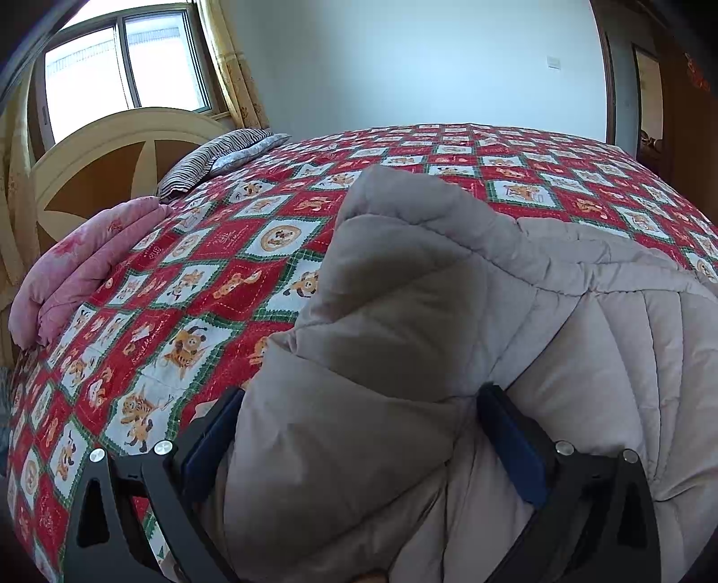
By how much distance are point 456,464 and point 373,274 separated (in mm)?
74

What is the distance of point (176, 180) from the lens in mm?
775

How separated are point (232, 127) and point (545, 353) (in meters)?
1.850

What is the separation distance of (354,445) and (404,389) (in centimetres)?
2.4

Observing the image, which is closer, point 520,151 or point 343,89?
point 520,151

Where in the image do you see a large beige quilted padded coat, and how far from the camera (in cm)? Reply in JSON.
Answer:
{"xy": [449, 314], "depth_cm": 9.0}

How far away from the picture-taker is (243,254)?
309 mm

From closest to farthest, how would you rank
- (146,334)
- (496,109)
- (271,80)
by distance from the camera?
(146,334) < (496,109) < (271,80)

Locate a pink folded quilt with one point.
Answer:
(81, 274)

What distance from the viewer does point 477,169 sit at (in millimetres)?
376

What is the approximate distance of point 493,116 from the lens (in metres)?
1.373

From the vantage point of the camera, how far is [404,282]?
3.50 inches

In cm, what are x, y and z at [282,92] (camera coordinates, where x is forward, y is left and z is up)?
(160.3, 62.3, 169.0)

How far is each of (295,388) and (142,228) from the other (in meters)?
0.749

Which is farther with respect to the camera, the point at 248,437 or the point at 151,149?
the point at 151,149

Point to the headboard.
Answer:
[112, 148]

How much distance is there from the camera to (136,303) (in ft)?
0.955

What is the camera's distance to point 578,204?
25.0cm

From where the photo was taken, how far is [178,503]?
38 millimetres

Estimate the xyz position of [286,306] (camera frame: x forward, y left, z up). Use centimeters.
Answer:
(22.3, 6.2, 0.2)

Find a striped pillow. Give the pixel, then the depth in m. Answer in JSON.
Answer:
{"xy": [211, 157], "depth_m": 0.891}
